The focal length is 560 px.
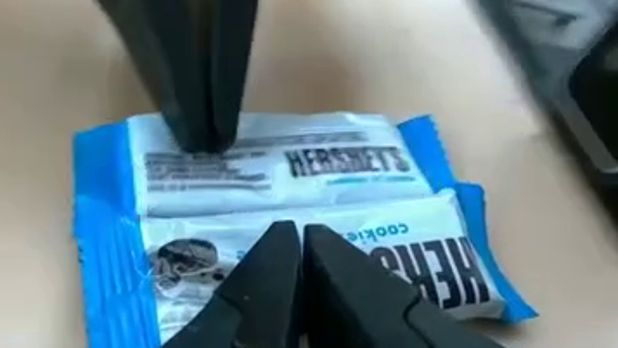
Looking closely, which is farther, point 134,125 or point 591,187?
point 591,187

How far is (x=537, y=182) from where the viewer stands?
0.159 metres

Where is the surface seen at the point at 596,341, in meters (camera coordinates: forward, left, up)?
(0.128, -0.061, -0.036)

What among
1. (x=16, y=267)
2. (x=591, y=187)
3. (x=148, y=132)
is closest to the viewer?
(x=16, y=267)

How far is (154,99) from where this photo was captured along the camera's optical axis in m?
0.123

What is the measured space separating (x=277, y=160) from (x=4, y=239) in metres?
0.059

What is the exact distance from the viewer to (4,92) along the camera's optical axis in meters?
0.123

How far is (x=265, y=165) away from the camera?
4.97 inches

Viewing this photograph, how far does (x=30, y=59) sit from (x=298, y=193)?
76 millimetres

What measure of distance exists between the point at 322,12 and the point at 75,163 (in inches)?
4.17

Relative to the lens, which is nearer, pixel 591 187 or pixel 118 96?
pixel 118 96

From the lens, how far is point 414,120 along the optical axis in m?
0.153

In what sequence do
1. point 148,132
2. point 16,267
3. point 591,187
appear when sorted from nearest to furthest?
point 16,267 < point 148,132 < point 591,187

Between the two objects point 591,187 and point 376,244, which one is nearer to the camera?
point 376,244

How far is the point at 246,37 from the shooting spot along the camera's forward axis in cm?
12.2

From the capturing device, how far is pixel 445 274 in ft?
0.384

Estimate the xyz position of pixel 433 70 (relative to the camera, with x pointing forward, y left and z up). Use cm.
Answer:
(18.4, -3.9, 3.3)

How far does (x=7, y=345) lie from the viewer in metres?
0.088

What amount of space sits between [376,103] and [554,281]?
0.210 feet

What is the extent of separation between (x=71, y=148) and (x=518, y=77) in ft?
0.484

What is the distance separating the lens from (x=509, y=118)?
0.581 ft

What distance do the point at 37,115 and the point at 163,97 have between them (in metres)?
0.030

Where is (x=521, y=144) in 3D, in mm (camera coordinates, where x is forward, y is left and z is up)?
(169, -61, 9)
